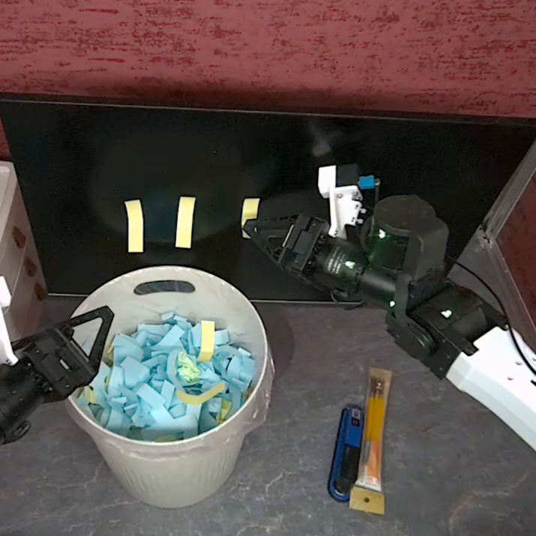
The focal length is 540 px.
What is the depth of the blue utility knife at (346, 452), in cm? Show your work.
Endpoints: (339, 499), (354, 405)
Real span ≈ 15.0 cm
Span in the image = sqrt((354 - 339)^2 + (499 - 405)^2) = 95 px
Distance from the camera = focal length * real span / span in the image = 540 * 15.0 / 95 = 85.3 cm
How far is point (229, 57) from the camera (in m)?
0.959
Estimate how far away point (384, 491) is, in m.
0.854
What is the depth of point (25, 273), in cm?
97.2
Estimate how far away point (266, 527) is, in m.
0.826
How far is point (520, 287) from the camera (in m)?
1.181
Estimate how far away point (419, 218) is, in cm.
52.3
